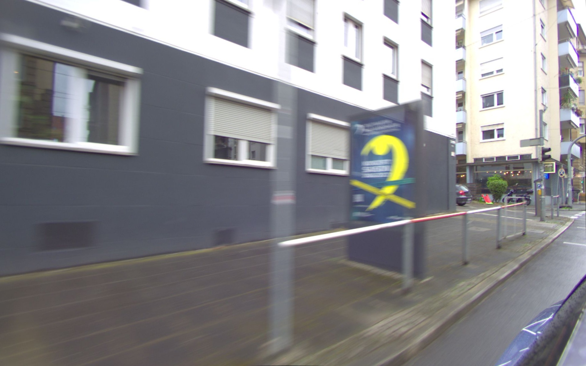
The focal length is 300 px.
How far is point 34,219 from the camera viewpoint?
4.59 m

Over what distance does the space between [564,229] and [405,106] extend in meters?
8.64

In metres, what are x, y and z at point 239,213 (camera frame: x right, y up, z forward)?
(-1.12, -0.74, 6.78)

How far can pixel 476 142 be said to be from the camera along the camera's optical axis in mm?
26951

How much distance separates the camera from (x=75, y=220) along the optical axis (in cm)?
500

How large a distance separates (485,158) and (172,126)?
2836cm

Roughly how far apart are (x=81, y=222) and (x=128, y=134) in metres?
1.65

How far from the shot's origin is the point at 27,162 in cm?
457

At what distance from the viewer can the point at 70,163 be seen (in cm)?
490

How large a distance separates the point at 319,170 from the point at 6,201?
6320mm

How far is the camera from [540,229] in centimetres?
911

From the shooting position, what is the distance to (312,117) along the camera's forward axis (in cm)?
831

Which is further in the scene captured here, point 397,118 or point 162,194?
point 162,194

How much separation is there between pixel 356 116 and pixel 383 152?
88 centimetres

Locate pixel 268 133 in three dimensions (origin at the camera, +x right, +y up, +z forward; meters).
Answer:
(-0.51, 1.08, 7.40)

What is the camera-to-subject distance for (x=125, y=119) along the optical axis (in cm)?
555

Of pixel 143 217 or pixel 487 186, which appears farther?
pixel 487 186

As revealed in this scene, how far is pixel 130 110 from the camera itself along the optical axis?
18.2ft

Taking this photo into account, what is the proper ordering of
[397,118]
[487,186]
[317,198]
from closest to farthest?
[397,118] → [317,198] → [487,186]

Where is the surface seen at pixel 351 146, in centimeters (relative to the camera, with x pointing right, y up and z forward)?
(111, 57, 545)

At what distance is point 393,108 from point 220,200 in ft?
12.7

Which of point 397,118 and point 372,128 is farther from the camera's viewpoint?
point 372,128

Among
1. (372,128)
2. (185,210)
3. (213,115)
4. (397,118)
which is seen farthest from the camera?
(213,115)
